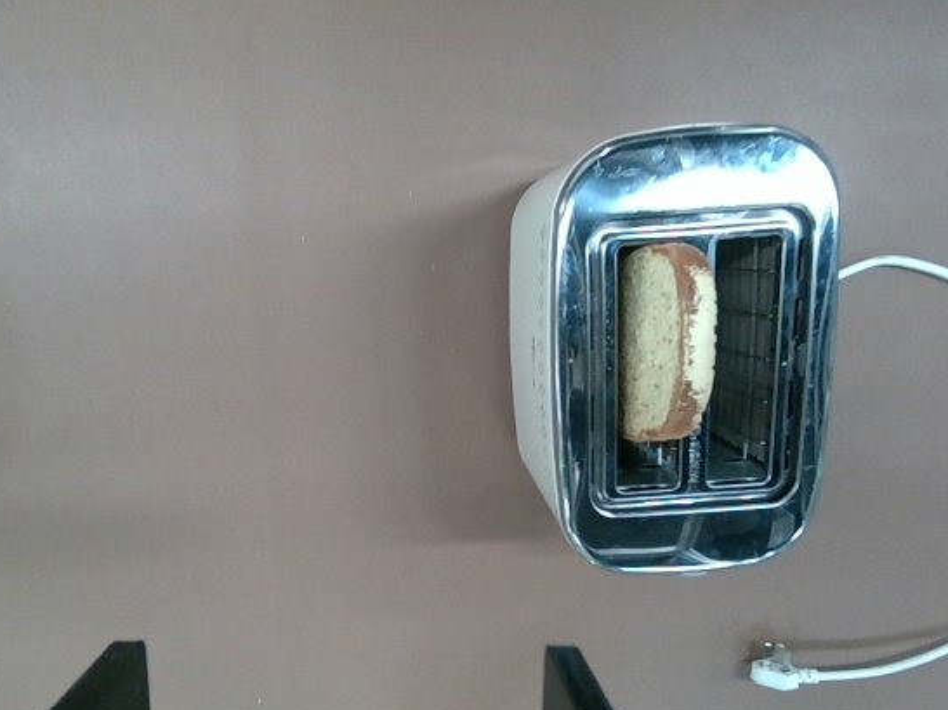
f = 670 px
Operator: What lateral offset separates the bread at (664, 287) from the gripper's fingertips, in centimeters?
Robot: The left/right gap between the gripper fingers and the bread at (664, 287) measures 15.0 cm to the right.
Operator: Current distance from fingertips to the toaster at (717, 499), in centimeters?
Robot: The distance from the fingertips to the toaster at (717, 499) is 29.7 cm.
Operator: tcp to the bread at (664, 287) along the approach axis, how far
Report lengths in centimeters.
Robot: Ignoring sideways offset, the bread at (664, 287) is ahead of the fingertips along the approach axis by 19.2 cm.
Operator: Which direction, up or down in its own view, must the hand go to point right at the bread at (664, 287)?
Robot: From the wrist cam's viewpoint, getting the tool on the bread at (664, 287) means going up.
